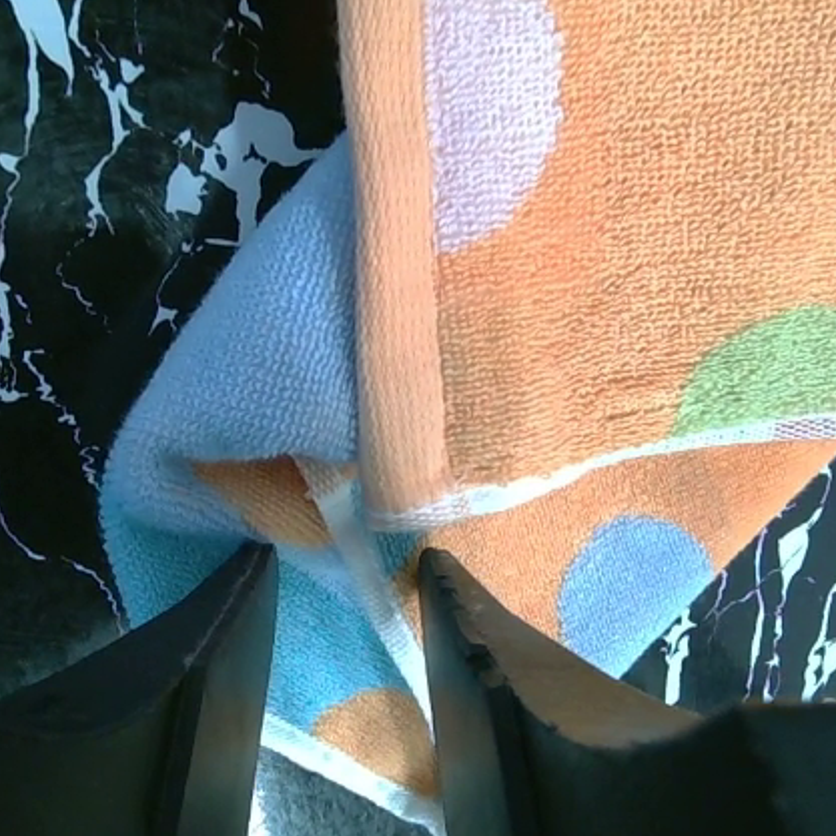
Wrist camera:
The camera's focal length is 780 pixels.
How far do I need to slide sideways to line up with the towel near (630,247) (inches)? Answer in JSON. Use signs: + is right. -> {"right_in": 1.7}
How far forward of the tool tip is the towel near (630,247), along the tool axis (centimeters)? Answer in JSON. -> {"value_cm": 2.1}
